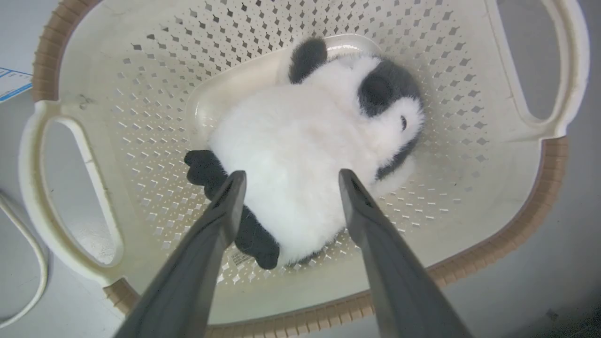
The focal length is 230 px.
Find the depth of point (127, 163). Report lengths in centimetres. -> 18.7 cm
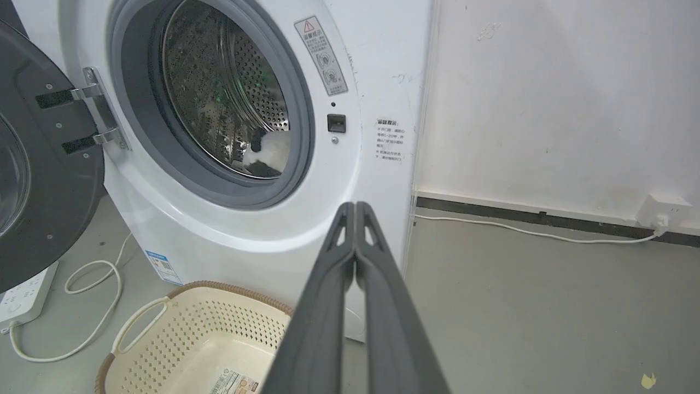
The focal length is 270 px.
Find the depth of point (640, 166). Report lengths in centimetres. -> 66.7 cm
